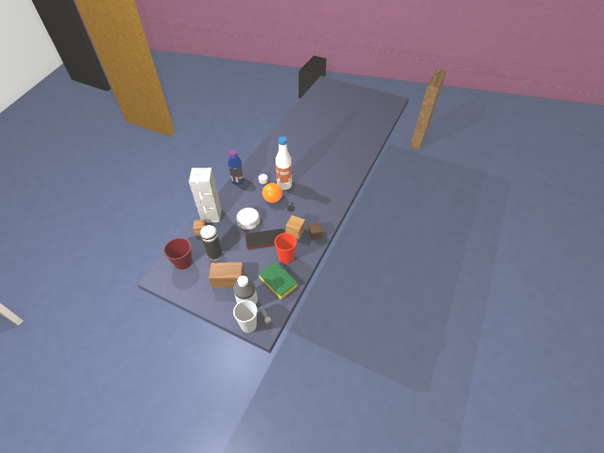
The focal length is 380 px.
What's the distance to the cup at column 245, row 314 from the camera position? Around 1.14 meters
What's the distance to the bottle at column 245, row 290 from the camera position? Around 1.10 meters
What's the distance to the sponge at column 278, row 280 from the camera position? Around 1.22 meters
What's the distance to the spot at column 183, row 248 from the camera position? Around 1.29 meters
What's the distance to the spot at column 429, row 374 from the camera position? Around 1.91 meters
What's the distance to the spot at column 221, row 195 from the camera position? Around 1.50 meters
which of the spot at column 266, row 175 and the spot at column 261, row 273 does the camera see from farther away The spot at column 266, row 175
